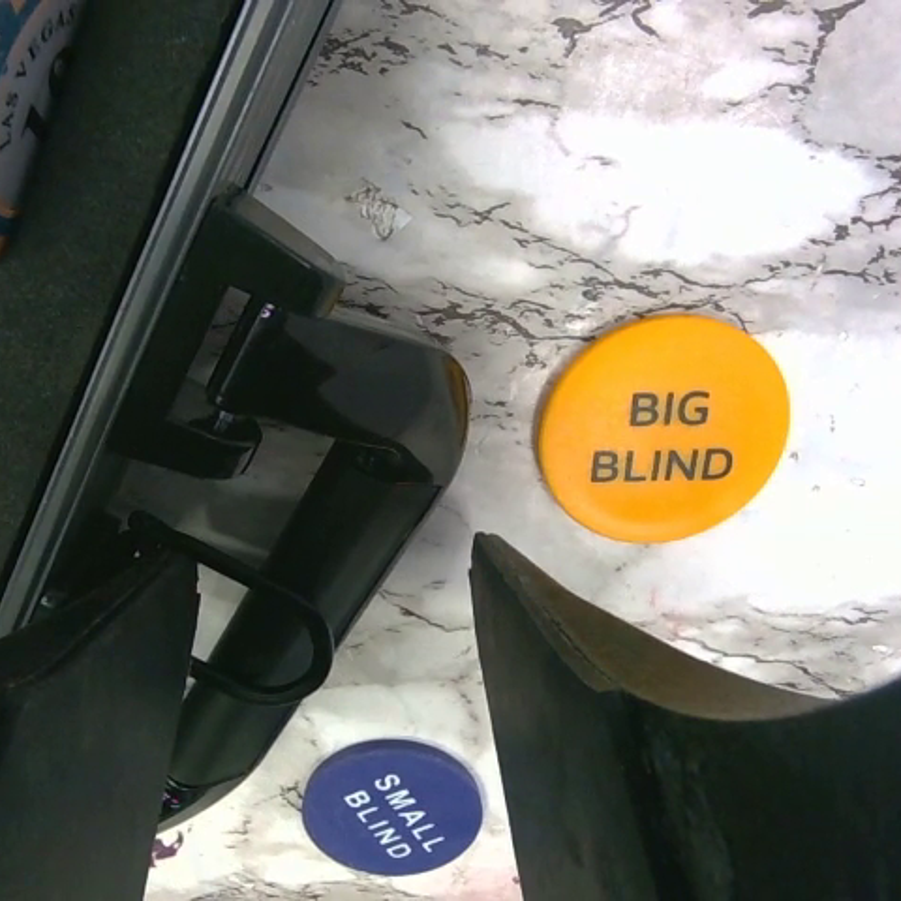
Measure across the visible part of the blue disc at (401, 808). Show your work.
Actual size ≈ 4.8 cm
Opposite edges: (303, 808), (483, 808)
Size in the image = 483 - 303 = 180 px
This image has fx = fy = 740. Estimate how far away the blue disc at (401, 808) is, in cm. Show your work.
Depth = focal length · actual size / size in the image = 740 · 4.8 / 180 = 19.7 cm
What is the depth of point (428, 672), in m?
0.178
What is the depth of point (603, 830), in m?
0.068
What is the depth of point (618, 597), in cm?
16.7
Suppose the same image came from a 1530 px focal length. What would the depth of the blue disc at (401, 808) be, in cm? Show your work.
Depth = focal length · actual size / size in the image = 1530 · 4.8 / 180 = 40.8 cm
